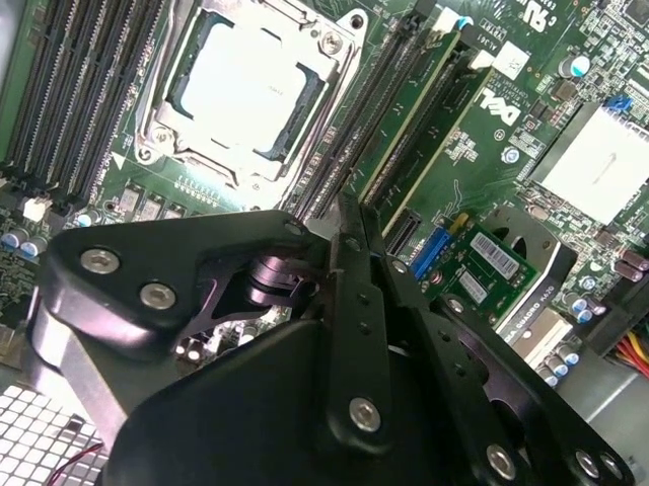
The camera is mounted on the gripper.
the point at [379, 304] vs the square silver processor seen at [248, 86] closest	The point at [379, 304].
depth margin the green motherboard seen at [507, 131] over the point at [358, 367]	4.4 inches.
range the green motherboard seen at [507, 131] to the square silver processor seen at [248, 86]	4.7 inches.
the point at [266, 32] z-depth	6.3 inches.
